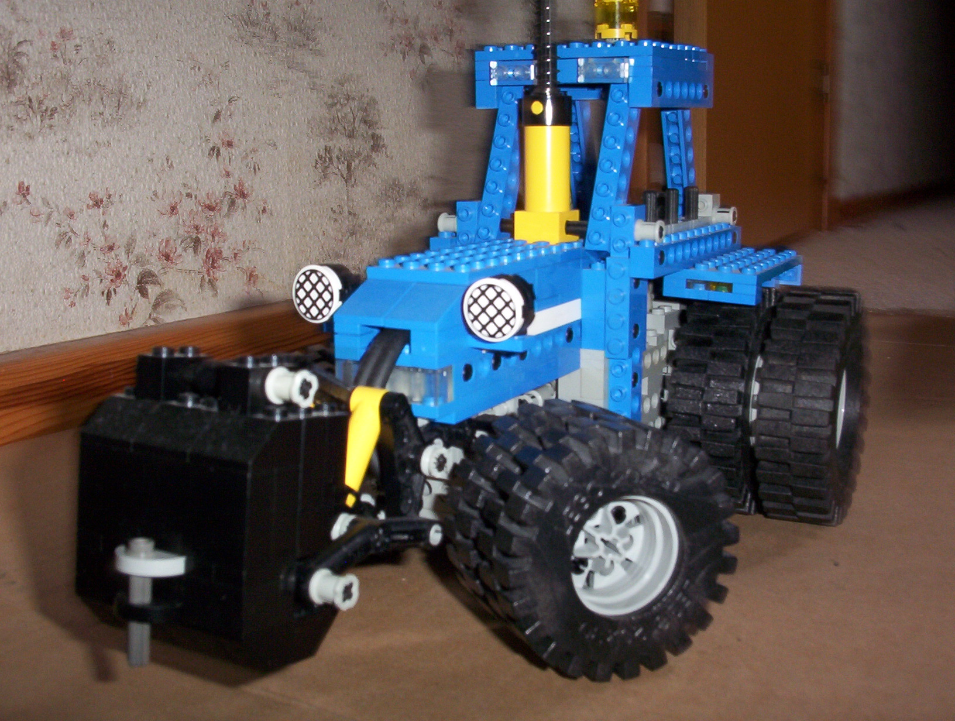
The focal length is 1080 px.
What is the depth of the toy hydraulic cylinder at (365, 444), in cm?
27.5
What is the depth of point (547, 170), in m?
0.342
